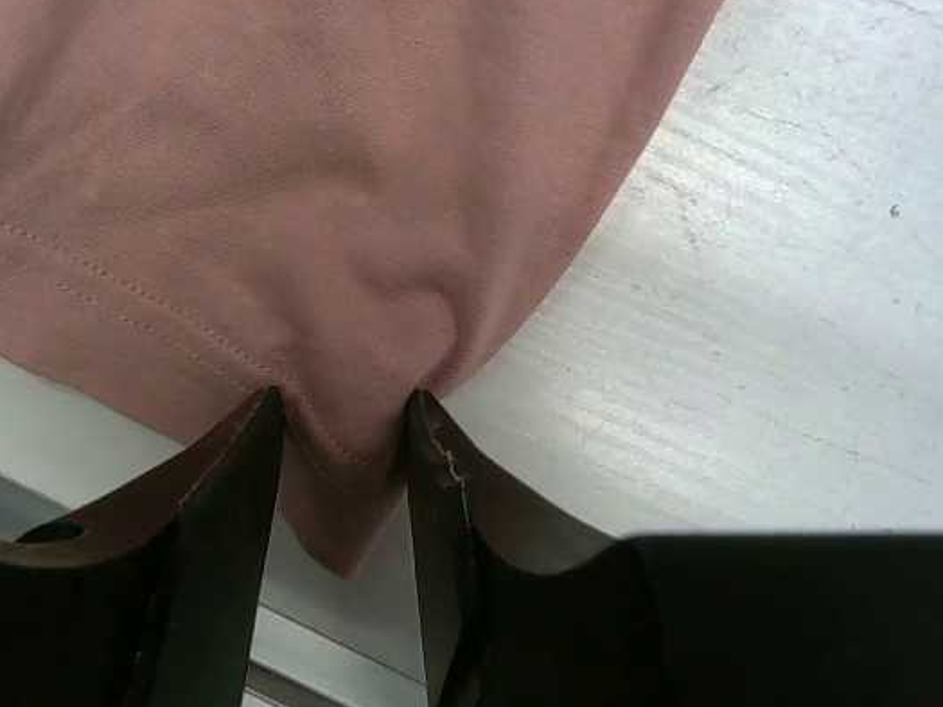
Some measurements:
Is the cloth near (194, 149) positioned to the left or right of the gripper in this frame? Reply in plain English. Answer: Left, that's it.
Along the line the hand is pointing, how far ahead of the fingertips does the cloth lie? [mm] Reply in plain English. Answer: Roughly 36 millimeters ahead of the tips.
